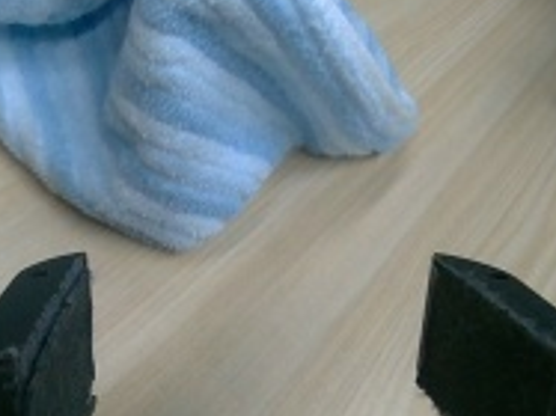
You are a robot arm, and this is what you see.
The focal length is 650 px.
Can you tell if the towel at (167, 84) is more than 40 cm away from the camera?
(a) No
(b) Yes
a
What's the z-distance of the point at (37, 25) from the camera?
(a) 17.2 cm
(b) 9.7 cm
a
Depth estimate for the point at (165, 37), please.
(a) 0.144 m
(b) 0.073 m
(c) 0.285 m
a
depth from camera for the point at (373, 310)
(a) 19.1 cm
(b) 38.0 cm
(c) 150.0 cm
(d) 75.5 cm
a
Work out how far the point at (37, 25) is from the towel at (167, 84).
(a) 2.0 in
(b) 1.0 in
a
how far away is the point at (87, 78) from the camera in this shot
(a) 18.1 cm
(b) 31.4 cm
a
